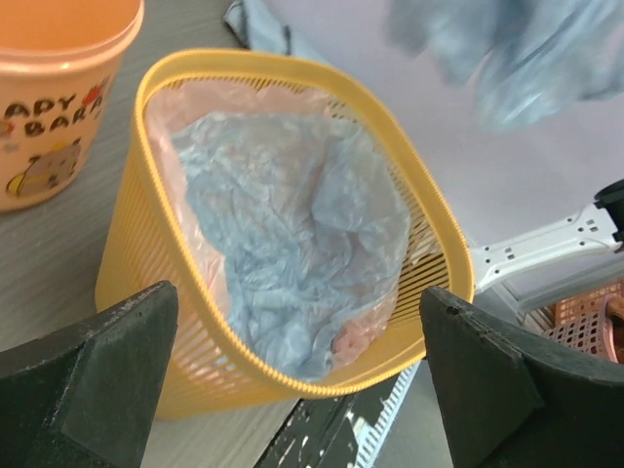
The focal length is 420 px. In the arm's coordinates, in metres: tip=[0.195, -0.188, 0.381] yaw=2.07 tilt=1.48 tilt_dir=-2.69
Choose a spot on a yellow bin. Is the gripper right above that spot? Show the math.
Yellow bin: at (219, 379)
Spot straight below the gripper: (114, 433)
Error right in the image ≈ 0.025 m
Error up in the image ≈ 0.004 m
Image right, in the arm's axes = (cos(yaw), sin(yaw)) = (cos(2.07), sin(2.07)) = (-0.479, 0.878)
Image up, in the arm's axes = (-sin(yaw), cos(yaw)) = (-0.878, -0.479)
Move = error right × image right + error up × image up = 0.025 × (-0.479, 0.878) + 0.004 × (-0.878, -0.479) = (-0.015, 0.020) m
New position = tip + move = (0.195, -0.188) + (-0.015, 0.020) = (0.180, -0.168) m
Distance to move = √((-0.015)² + 0.020²) = 0.025 m
Lined up (within 0.02 m)? 0.025 ≥ 0.02, so no
